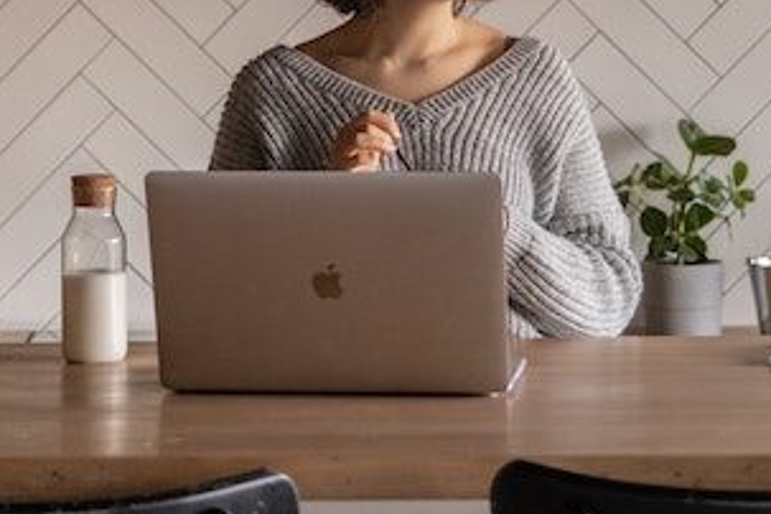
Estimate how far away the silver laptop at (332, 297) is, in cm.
212.7
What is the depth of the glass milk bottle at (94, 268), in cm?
241.8
